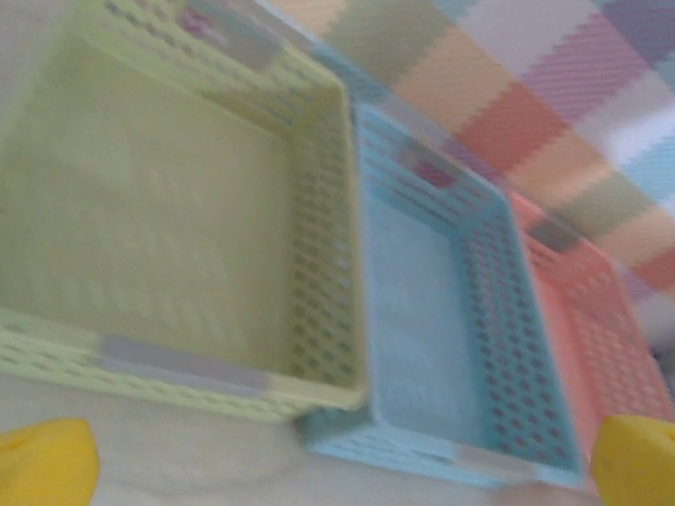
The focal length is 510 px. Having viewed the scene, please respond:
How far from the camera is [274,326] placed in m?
0.363

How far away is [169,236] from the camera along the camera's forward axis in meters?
0.347

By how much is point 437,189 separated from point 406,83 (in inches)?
4.34

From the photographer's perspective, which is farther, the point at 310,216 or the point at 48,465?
the point at 310,216

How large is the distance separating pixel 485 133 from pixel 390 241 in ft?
0.523

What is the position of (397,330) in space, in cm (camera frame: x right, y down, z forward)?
(5.2, 6.8, 44.6)

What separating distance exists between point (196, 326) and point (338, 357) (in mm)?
94

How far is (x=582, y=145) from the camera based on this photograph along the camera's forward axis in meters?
0.544

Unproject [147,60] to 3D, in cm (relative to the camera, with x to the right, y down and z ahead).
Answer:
(-15.2, -15.4, 40.4)

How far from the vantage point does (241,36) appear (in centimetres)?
40.0

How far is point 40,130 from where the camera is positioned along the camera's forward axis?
0.324 m

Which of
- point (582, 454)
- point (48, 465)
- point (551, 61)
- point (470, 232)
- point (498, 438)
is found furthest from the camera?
point (470, 232)

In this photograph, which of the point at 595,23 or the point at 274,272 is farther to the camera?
the point at 595,23

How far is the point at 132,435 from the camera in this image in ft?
0.900

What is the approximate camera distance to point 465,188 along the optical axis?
1.712ft

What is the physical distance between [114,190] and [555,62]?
404mm

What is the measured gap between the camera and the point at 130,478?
0.263 m

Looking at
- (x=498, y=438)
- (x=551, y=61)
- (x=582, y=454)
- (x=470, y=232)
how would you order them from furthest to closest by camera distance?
1. (x=470, y=232)
2. (x=551, y=61)
3. (x=498, y=438)
4. (x=582, y=454)

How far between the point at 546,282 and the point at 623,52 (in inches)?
12.10

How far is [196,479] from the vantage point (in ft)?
0.930

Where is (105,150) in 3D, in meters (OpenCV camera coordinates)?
(-0.160, -0.071, 0.350)

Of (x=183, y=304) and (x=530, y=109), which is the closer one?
(x=183, y=304)

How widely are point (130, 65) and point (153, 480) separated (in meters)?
0.309
